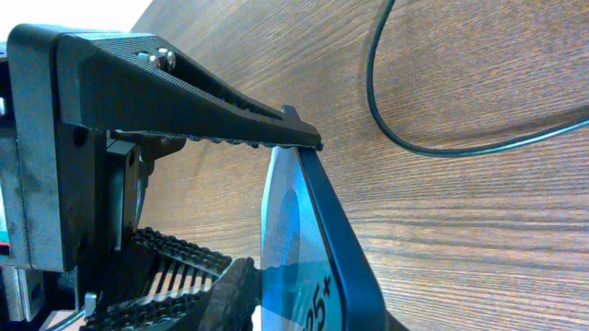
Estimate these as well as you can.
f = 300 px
The spot at pixel x=502, y=47 and the spot at pixel x=98, y=275: which one is nearer to the camera?
The spot at pixel x=98, y=275.

What's the depth to the spot at pixel x=255, y=61, in mm?
321mm.

How far into the scene is the spot at pixel x=276, y=314, counting from the camera, in mm?
111mm.

Nearer to camera: the spot at pixel x=181, y=301, or the spot at pixel x=413, y=281?
The spot at pixel x=181, y=301.

How far does the spot at pixel x=276, y=314 sit from the spot at pixel x=181, y=301, in mm?
47mm.

